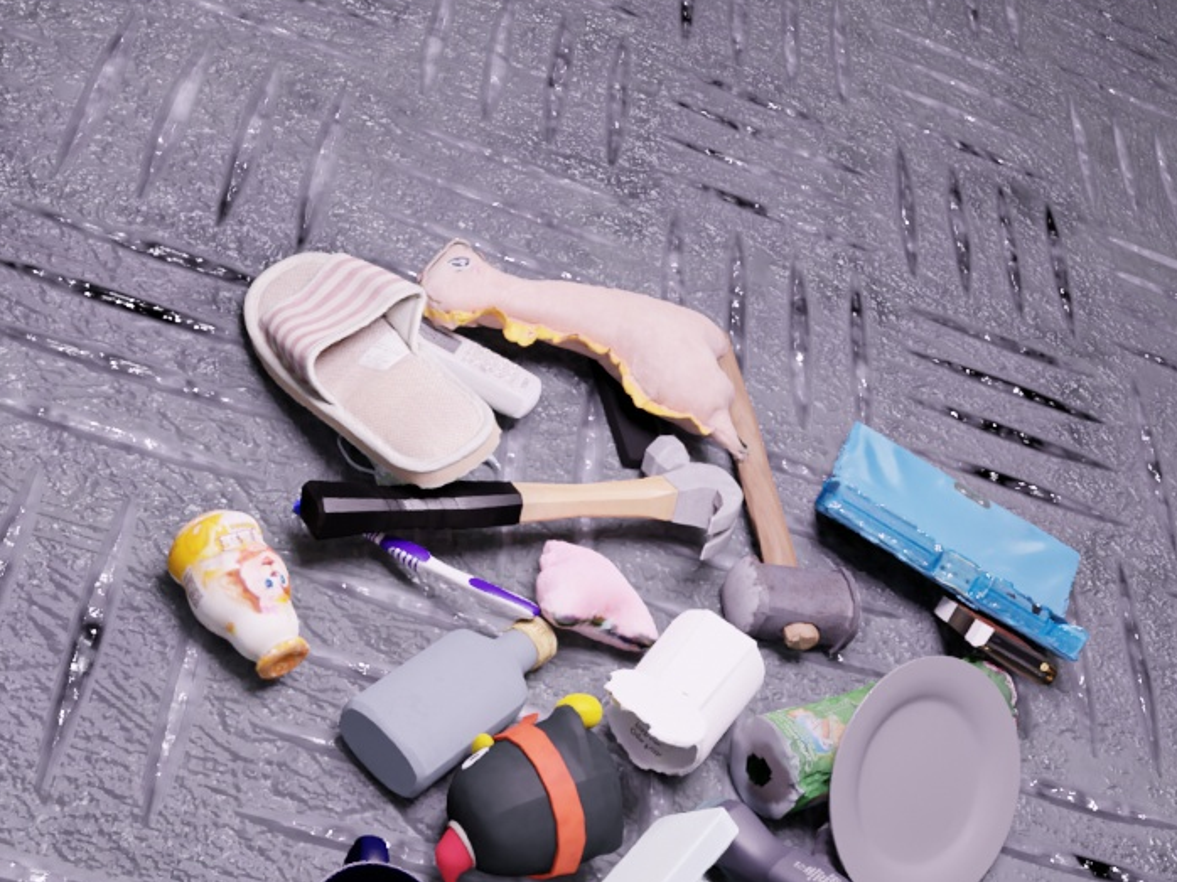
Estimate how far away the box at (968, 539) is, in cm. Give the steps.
Edges: (824, 479), (1087, 637)
Actual size parallel to the image plane ≈ 25.0 cm
Size in pixels = sqrt((1087 - 824)^2 + (637 - 479)^2) = 307 px
Focal length ≈ 1550 px
Distance from the camera = focal length * actual size / size in pixels = 1550 * 25.0 / 307 = 126.2 cm
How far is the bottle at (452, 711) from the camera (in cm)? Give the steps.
Edges: (363, 767), (544, 620)
Actual size parallel to the image plane ≈ 15.1 cm
Size in pixels = sqrt((544 - 363)^2 + (767 - 620)^2) = 233 px
Distance from the camera = focal length * actual size / size in pixels = 1550 * 15.1 / 233 = 100.5 cm
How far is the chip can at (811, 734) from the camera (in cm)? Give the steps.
Edges: (731, 779), (1014, 685)
Actual size parallel to the image plane ≈ 21.1 cm
Size in pixels = sqrt((1014 - 731)^2 + (779 - 685)^2) = 298 px
Distance from the camera = focal length * actual size / size in pixels = 1550 * 21.1 / 298 = 109.7 cm
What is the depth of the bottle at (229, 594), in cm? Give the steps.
Edges: (192, 519), (292, 670)
Actual size parallel to the image plane ≈ 11.4 cm
Size in pixels = sqrt((292 - 192)^2 + (670 - 519)^2) = 181 px
Distance from the camera = focal length * actual size / size in pixels = 1550 * 11.4 / 181 = 97.6 cm
